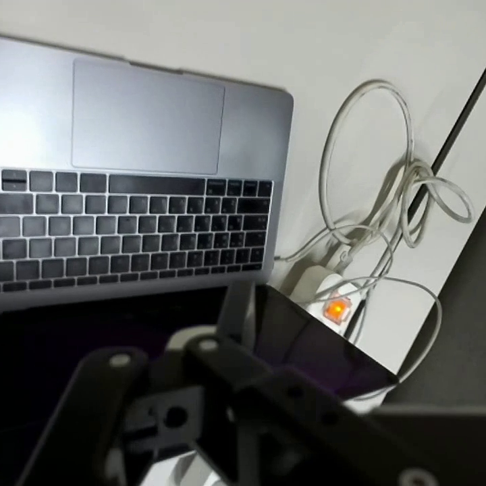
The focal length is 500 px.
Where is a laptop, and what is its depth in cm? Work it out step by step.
Location: (115, 156)
Opposite edges: (115, 57), (124, 296)
Apparent size = √((124 − 115)² + (296 − 57)²) = 239 px
True size ≈ 21.3 cm
Depth = focal length × true size / apparent size = 500 × 21.3 / 239 = 44.6 cm
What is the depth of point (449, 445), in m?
0.09
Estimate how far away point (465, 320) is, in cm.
80.0
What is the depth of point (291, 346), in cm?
45.0
